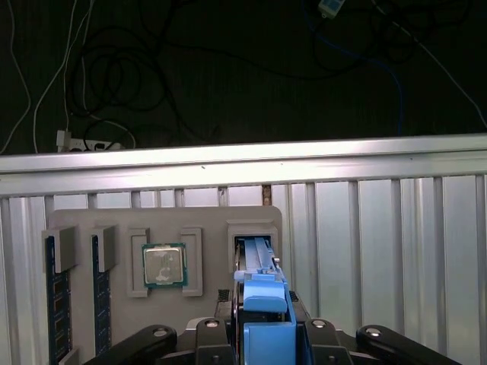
Should the processor chip go left or right if it is to be horizontally centred in this photo? -> right
Is the processor chip narrow enough to fit between the fingers when they open to 0.8 inches? -> no
where is the disk located at <256, 255> relative to the processor chip located at <164, 265> in camera left/right, up/down, forward/back terms? -> 3.0 inches to the right, then 1.0 inches up, then 2.7 inches back
